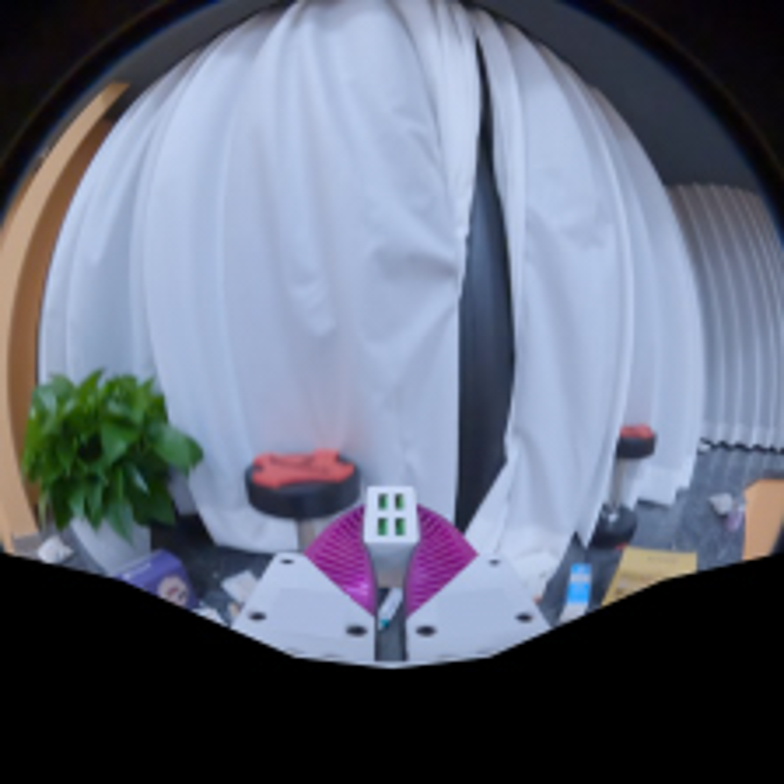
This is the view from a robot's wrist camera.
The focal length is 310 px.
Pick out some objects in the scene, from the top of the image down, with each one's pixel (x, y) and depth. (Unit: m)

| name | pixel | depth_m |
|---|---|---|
| black round stool | [313, 488] | 0.341 |
| black round stool | [617, 523] | 0.509 |

